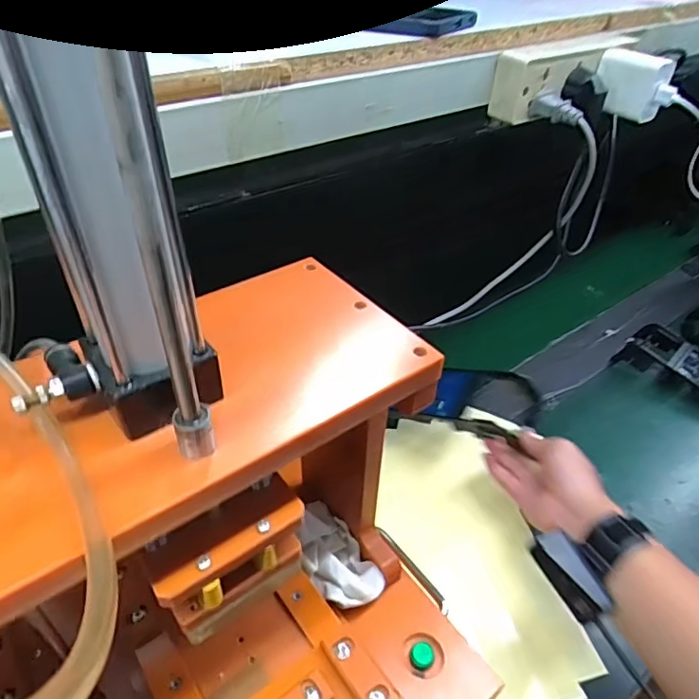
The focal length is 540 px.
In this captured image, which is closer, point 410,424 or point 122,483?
point 122,483

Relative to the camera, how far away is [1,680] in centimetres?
32.5

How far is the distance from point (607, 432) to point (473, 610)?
0.956 ft

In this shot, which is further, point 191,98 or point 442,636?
point 442,636

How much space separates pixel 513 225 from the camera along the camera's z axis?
1.289 meters

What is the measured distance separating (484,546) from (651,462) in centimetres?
24.0

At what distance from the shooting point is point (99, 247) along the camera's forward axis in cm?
18.2

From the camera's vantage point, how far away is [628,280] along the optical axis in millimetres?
1352

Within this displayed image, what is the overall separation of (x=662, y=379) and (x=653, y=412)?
9.3 cm

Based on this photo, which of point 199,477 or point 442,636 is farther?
point 442,636

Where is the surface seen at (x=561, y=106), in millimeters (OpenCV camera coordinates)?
(174, -200, 442)

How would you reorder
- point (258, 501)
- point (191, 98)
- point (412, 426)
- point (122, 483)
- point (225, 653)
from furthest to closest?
1. point (412, 426)
2. point (225, 653)
3. point (191, 98)
4. point (258, 501)
5. point (122, 483)

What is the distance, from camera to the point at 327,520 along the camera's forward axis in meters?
0.441

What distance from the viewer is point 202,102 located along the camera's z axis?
0.314 metres

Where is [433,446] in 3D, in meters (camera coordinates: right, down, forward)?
(0.107, 0.124, 0.686)

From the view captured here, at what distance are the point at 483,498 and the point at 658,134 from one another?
3.481 feet

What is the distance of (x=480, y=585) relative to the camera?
0.653m

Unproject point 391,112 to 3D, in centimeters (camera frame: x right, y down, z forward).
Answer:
(3.3, -18.3, 41.4)

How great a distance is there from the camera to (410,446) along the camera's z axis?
2.313ft

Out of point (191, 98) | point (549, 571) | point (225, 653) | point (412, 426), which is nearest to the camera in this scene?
point (191, 98)

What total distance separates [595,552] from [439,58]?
1.386 ft

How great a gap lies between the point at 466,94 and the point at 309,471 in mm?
349

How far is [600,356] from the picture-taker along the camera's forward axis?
0.830m
